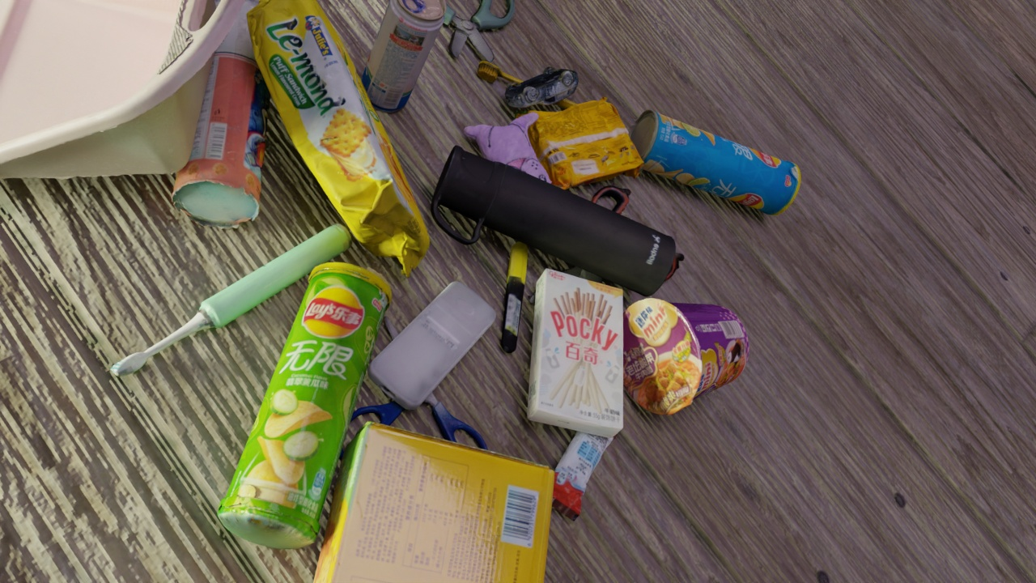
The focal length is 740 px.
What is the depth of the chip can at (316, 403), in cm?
57.4
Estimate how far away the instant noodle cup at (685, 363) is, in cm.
73.7
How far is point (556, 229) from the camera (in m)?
0.710
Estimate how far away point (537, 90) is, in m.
0.834
